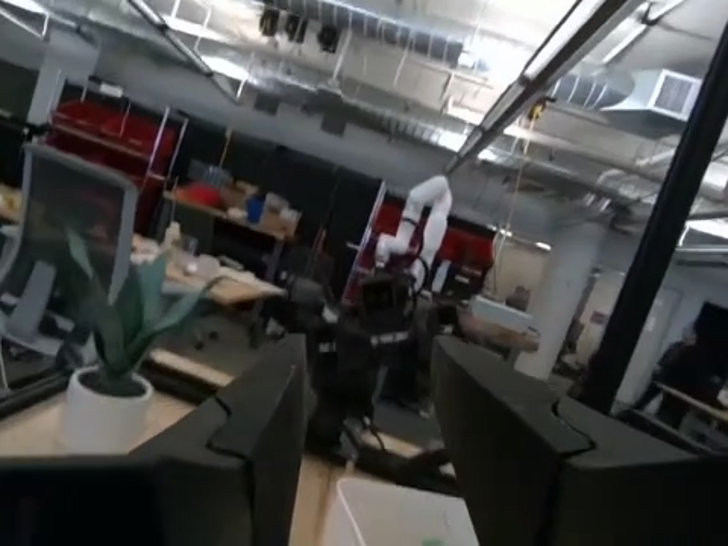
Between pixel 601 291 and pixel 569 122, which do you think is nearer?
pixel 569 122

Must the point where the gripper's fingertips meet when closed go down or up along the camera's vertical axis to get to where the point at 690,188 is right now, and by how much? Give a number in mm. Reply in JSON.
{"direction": "up", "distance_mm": 136}

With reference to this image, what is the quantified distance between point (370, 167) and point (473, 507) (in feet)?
14.478

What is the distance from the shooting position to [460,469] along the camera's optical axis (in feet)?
0.302

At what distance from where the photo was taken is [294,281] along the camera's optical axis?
3620 mm

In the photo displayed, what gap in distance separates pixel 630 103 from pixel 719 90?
258.2 cm

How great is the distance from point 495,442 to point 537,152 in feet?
14.404

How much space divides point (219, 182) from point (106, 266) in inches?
102.14

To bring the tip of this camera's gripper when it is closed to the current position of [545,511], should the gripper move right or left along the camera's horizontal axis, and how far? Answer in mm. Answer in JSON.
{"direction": "right", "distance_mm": 22}

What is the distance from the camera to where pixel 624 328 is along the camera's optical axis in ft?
2.405

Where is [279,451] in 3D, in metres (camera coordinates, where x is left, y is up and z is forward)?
(0.013, -0.027, 0.073)

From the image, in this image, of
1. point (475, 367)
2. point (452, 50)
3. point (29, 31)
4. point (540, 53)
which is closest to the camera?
point (475, 367)

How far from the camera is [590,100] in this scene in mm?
3055

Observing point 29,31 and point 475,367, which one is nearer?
point 475,367

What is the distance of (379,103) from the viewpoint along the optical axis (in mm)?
4158

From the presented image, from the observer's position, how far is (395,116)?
420.3cm

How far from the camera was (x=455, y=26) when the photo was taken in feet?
10.587

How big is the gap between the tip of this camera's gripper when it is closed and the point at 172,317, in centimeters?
51.0

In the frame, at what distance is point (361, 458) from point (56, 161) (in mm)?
1396

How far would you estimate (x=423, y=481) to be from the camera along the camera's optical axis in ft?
2.540

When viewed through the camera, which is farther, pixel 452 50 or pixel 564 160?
pixel 564 160

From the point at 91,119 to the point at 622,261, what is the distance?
485.1 centimetres

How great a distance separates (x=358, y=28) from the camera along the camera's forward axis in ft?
11.391

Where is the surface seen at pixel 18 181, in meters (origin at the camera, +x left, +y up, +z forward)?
(1.912, 0.509, 2.563)

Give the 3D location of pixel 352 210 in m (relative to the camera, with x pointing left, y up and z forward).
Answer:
(0.100, 0.503, 3.953)

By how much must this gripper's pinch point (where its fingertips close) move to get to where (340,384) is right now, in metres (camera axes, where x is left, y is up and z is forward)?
(0.040, -0.153, 0.653)

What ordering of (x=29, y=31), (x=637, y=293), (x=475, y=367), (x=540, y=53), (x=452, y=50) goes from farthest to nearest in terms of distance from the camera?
1. (x=29, y=31)
2. (x=452, y=50)
3. (x=540, y=53)
4. (x=637, y=293)
5. (x=475, y=367)
